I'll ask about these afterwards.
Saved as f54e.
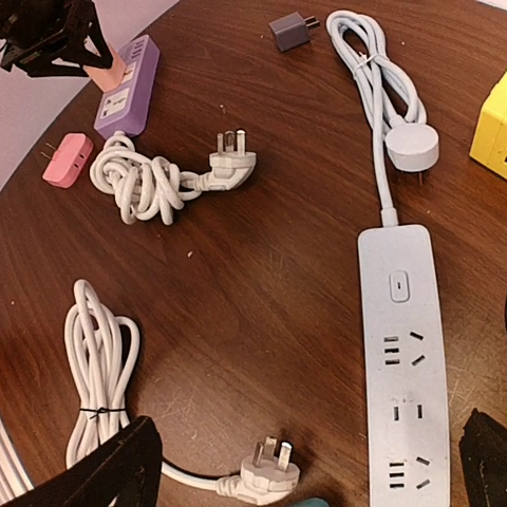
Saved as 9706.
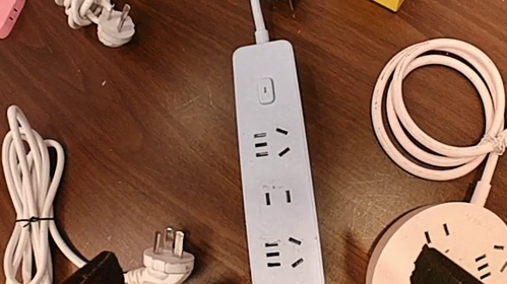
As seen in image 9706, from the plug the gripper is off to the right.
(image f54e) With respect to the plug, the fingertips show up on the right side of the frame.
